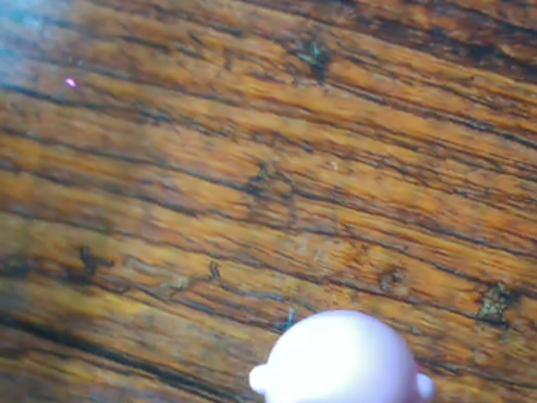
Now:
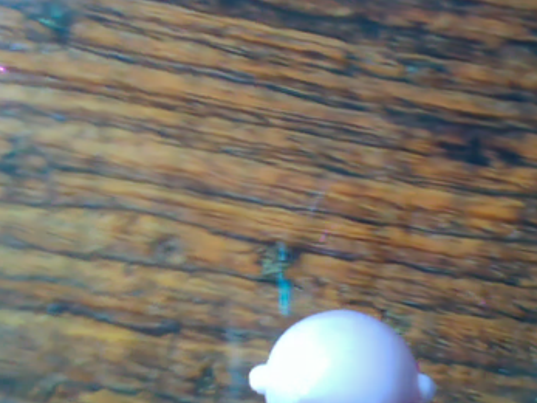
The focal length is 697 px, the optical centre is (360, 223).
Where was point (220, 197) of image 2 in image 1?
[448, 236]
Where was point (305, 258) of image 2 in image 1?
[524, 301]
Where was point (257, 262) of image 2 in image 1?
[478, 301]
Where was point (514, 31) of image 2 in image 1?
out of view
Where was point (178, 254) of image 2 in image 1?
[403, 286]
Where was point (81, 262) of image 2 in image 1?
[311, 285]
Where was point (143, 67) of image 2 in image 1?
[391, 107]
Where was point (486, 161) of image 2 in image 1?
out of view
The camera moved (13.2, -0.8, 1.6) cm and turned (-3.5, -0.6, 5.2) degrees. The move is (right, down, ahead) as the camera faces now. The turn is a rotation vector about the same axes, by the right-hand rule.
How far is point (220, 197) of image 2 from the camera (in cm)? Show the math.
In image 1: (448, 236)
Lens distortion: small
Without the rotation = (448, 236) rotated by (3.5, 0.6, -5.2) degrees = (454, 185)
Shift in x = 454 - 220 = 234 px
Pixels from centre = 454 - 360 = 94 px
Depth = (focal length * move right - pixels from centre * move ahead) / shift = (697 * 13.2 - 94 * 1.6) / 234 = (9200.4 - 150.4) / 234 = 9050 / 234 = 38.7 cm
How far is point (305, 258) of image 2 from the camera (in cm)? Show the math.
In image 1: (524, 301)
Lens distortion: small
Without the rotation = (524, 301) rotated by (3.5, 0.6, -5.2) degrees = (535, 243)
Shift in x = 535 - 305 = 230 px
Pixels from centre = 535 - 360 = 175 px
Depth = (focal length * move right - pixels from centre * move ahead) / shift = (697 * 13.2 - 175 * 1.6) / 230 = (9200.4 - 280) / 230 = 8920.4 / 230 = 38.8 cm
